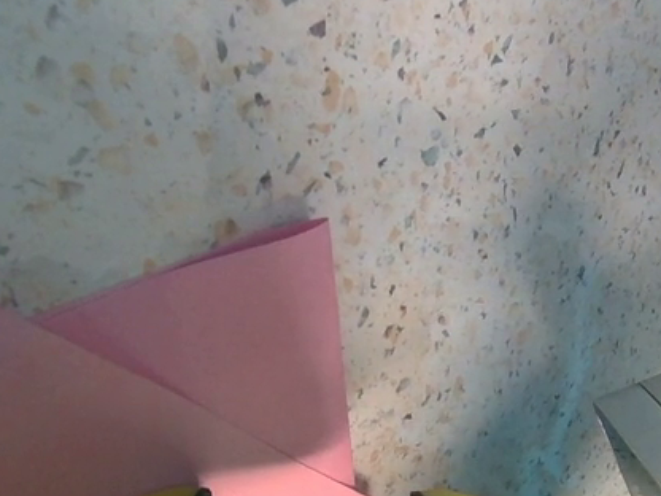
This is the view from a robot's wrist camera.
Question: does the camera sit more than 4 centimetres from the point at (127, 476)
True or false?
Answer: True

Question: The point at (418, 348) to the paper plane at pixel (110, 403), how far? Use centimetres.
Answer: 6.3

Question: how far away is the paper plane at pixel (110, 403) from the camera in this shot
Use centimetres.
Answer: 7.7

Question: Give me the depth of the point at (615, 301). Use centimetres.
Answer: 18.0

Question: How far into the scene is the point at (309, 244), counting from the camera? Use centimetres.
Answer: 9.5

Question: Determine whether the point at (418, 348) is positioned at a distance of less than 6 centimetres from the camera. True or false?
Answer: False

